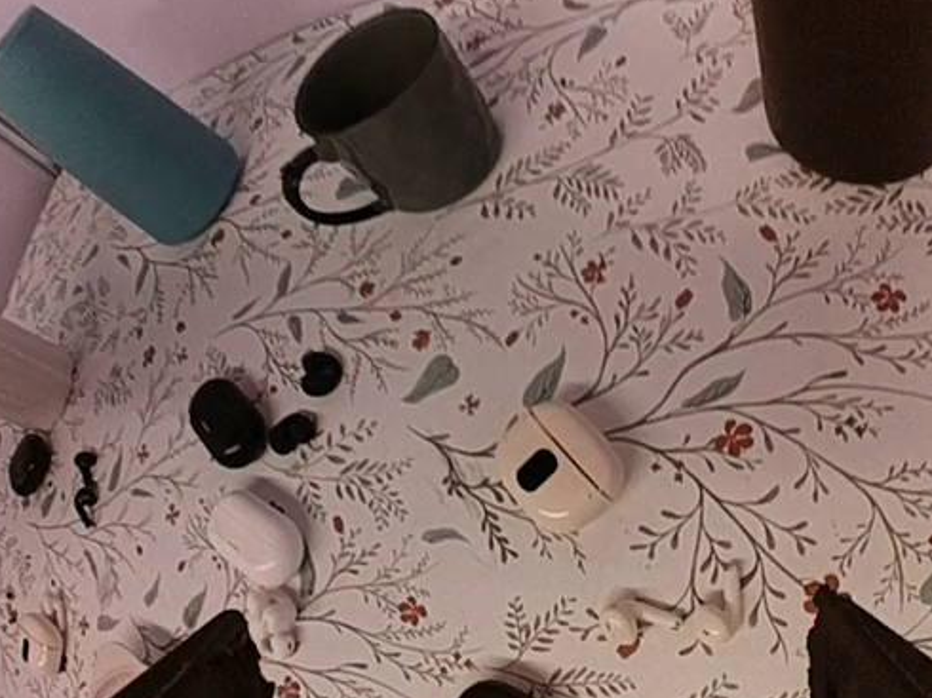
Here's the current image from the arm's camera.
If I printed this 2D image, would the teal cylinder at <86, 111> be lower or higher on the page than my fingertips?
higher
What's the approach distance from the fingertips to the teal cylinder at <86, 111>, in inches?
12.4 inches
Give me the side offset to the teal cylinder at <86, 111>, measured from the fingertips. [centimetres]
29.4 centimetres left
